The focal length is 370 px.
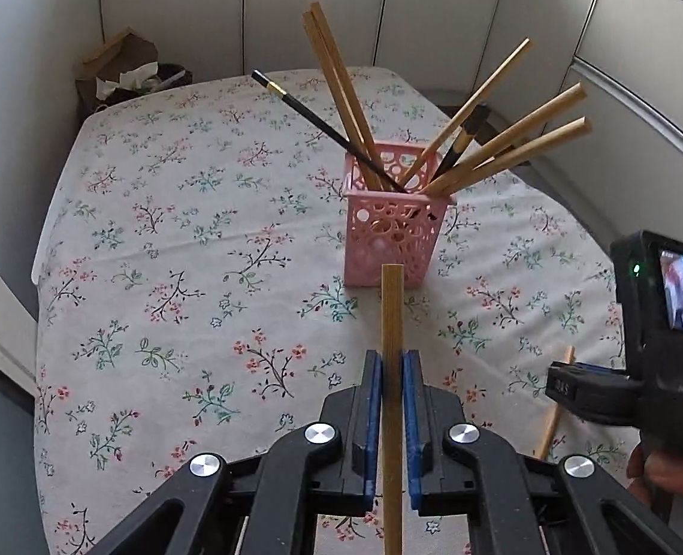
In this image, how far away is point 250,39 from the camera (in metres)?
0.804

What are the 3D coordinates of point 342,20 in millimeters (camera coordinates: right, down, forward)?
(-23, -695, 830)

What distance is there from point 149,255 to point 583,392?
34.1 cm

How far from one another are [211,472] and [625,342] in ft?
0.565

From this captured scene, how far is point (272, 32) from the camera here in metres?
0.806

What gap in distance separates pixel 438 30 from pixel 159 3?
2.633ft

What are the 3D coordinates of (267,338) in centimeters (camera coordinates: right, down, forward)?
(-5.5, 4.5, 26.5)

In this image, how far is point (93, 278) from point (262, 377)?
0.190 metres

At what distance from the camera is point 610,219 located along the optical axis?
2.384 ft

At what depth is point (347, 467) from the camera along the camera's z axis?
0.238 feet

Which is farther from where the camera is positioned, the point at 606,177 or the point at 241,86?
the point at 606,177

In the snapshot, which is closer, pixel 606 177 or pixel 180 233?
pixel 180 233

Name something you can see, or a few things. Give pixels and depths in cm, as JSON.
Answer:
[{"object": "pink holder", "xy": [388, 234], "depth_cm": 25.1}, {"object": "wooden chopstick", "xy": [393, 323], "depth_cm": 11.9}]

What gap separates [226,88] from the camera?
514mm

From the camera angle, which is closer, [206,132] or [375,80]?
[206,132]

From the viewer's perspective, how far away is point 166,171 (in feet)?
1.253

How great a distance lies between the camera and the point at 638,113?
0.557 m

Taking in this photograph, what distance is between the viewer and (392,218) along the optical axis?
9.43 inches
